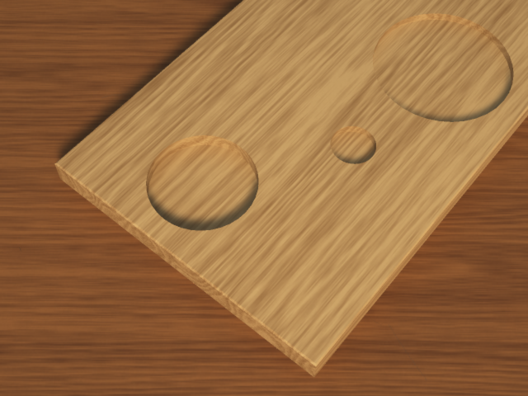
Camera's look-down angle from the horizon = 59°
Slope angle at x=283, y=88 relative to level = 0°
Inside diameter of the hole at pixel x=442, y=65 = 2 in
